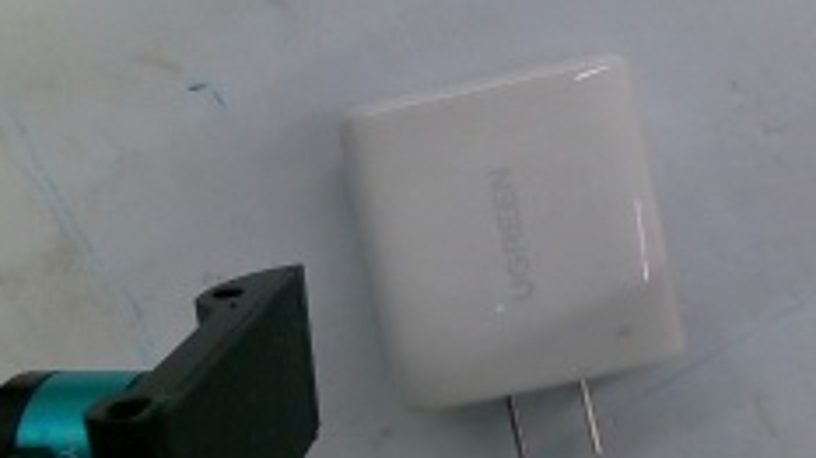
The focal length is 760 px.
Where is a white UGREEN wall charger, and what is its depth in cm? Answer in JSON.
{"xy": [502, 201], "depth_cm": 11.5}
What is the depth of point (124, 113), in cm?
14.0
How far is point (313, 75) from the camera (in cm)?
14.0
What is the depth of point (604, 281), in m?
0.116
